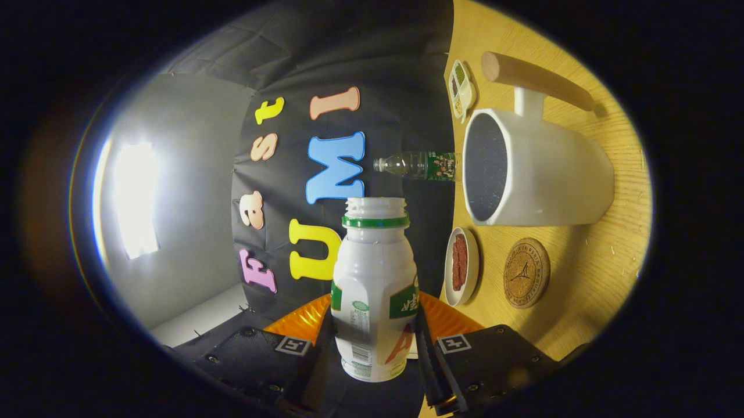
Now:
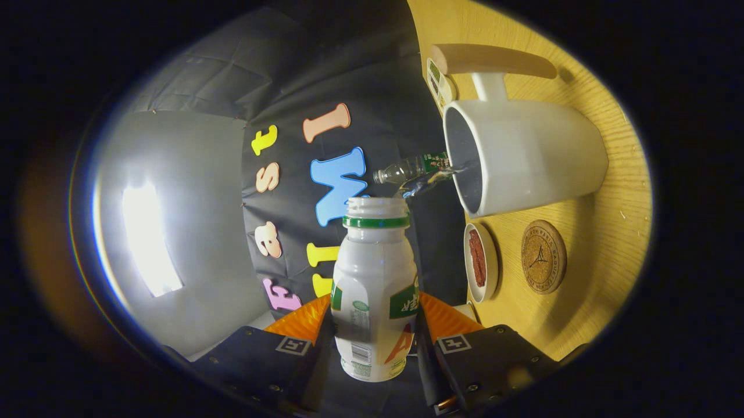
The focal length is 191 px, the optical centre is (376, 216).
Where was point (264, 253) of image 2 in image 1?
[245, 222]
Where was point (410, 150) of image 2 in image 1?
[412, 144]
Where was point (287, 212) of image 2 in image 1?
[276, 184]
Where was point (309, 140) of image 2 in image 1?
[313, 117]
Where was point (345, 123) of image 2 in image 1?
[353, 106]
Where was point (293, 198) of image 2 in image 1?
[286, 171]
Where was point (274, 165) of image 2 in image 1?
[273, 136]
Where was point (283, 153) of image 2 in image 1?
[285, 126]
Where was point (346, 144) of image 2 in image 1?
[350, 127]
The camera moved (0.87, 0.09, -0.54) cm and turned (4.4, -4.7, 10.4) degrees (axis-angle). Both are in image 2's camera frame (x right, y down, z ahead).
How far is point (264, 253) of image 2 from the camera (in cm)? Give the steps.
Match in image 1: (245, 222)
Lens distortion: too large to triangulate
Estimated depth: about 106.3 cm
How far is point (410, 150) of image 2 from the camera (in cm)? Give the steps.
Match in image 1: (412, 144)
Lens distortion: too large to triangulate
Estimated depth: about 73.0 cm
